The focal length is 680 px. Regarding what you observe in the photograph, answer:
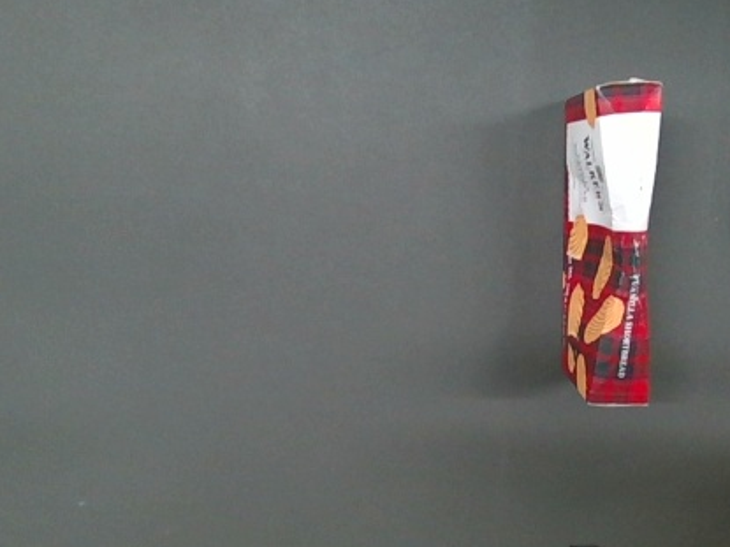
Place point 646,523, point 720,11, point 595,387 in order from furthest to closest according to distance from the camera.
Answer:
point 646,523 → point 720,11 → point 595,387

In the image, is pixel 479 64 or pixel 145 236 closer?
pixel 479 64

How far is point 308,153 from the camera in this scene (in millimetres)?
552

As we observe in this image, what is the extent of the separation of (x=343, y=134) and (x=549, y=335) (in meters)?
0.229

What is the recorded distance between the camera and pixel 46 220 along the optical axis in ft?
1.929

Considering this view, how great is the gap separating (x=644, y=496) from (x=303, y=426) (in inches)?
11.78

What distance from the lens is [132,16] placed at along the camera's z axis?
555mm

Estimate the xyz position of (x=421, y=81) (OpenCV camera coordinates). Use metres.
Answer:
(0.044, -0.145, 0.533)

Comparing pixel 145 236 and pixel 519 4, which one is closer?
pixel 519 4

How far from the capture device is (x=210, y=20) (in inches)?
21.58

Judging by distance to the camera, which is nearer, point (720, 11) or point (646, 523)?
point (720, 11)

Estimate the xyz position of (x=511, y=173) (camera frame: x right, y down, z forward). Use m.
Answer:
(0.114, -0.077, 0.533)

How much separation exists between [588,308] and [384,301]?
0.165m

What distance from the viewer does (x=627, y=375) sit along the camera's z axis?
0.440 meters

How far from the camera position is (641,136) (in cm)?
41.9

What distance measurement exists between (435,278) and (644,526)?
0.926ft

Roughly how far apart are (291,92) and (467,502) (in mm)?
369

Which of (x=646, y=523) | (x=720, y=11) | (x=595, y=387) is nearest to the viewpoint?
(x=595, y=387)

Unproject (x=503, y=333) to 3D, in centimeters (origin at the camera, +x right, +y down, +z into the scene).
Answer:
(11.4, 4.9, 55.0)

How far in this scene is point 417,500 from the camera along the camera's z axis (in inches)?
22.83

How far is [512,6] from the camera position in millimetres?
517

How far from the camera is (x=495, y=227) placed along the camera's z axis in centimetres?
54.0

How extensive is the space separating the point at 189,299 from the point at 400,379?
18.8cm
